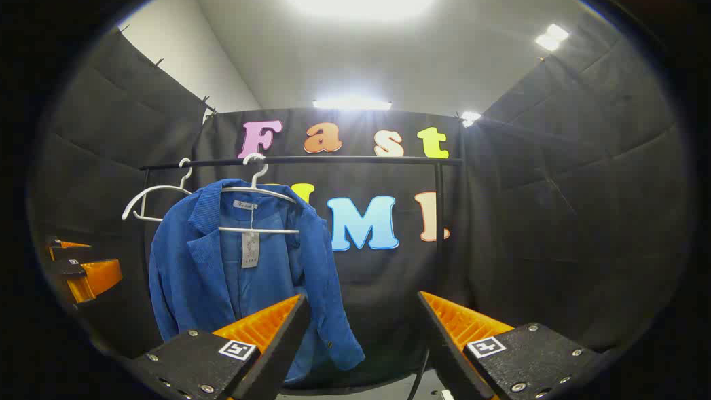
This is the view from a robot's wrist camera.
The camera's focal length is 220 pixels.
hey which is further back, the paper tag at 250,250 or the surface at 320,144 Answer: the surface at 320,144
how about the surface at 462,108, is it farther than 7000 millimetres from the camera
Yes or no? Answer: no
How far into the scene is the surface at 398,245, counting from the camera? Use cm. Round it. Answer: about 102 centimetres
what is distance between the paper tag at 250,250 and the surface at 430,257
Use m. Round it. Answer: about 0.86 metres
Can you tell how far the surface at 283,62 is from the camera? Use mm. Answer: about 1992 millimetres
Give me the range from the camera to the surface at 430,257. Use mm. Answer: about 996 millimetres
